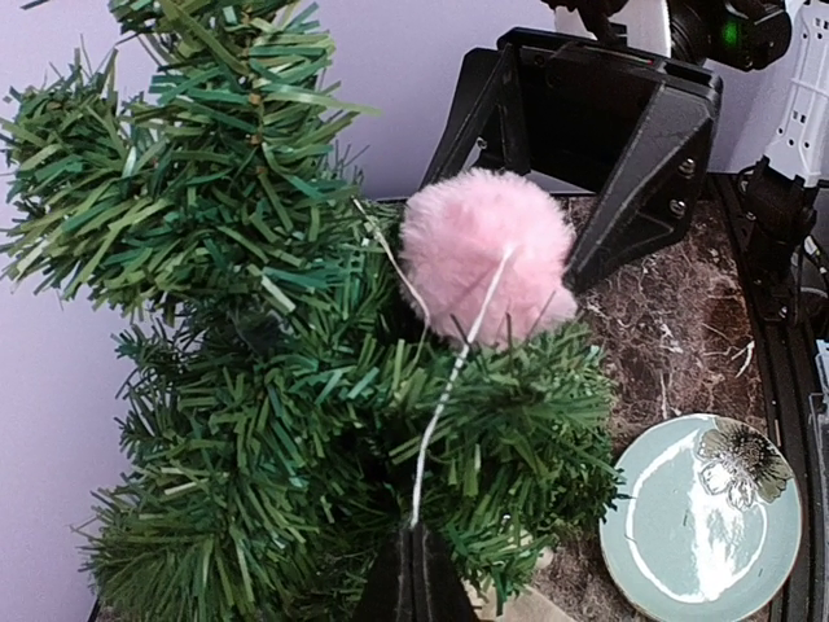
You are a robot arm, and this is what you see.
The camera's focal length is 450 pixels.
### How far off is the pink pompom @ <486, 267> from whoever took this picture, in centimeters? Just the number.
12.1

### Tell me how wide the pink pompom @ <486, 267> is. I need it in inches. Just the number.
2.0

